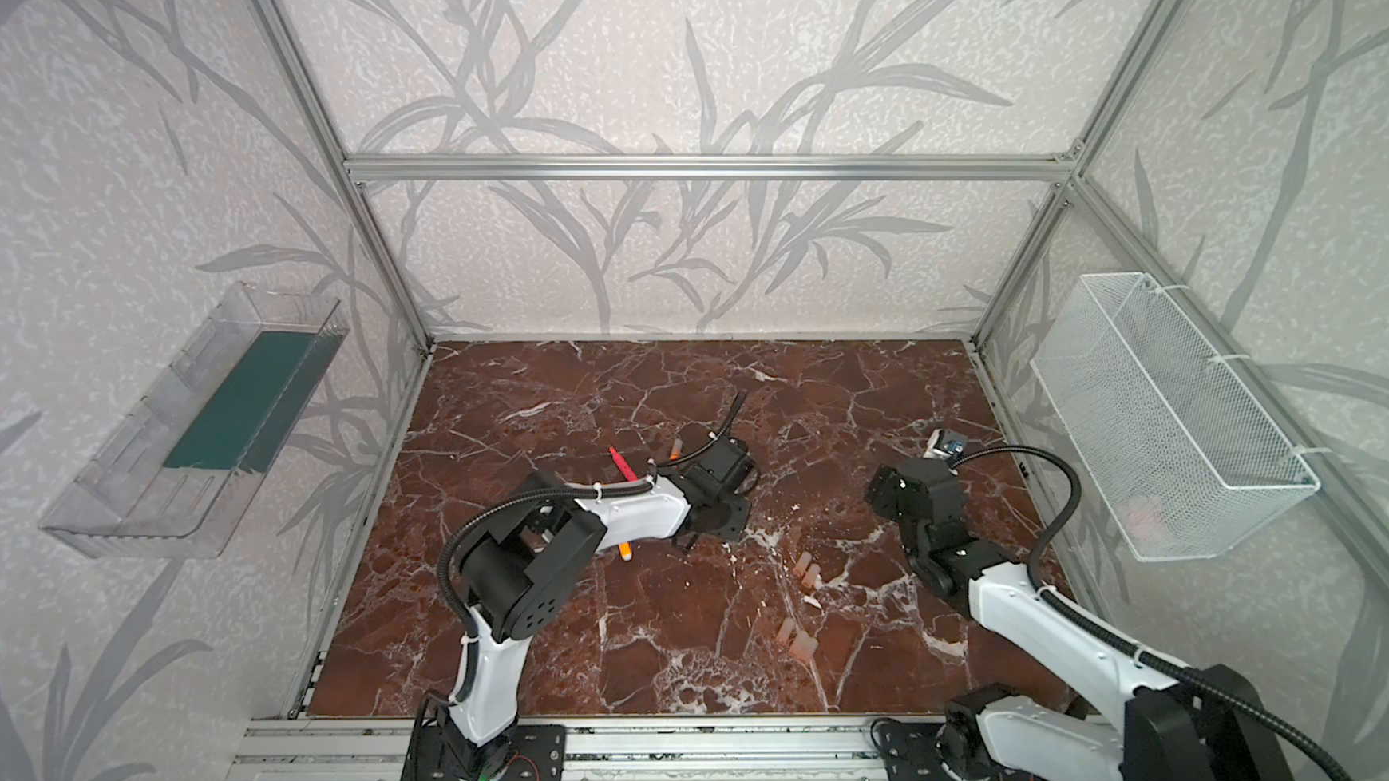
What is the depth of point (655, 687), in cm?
81.2
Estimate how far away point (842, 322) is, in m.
1.267
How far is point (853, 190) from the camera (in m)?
1.035
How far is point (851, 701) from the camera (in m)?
0.801
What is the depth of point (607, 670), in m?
0.824
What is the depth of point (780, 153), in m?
0.972
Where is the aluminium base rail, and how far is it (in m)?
(545, 779), 0.732 m
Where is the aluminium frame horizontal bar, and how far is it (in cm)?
(357, 168), 95.4 cm
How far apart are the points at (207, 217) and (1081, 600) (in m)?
1.321
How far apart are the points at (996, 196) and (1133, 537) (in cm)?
60.3
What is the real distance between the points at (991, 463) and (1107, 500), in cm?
28.1
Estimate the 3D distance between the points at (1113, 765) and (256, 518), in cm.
99.0
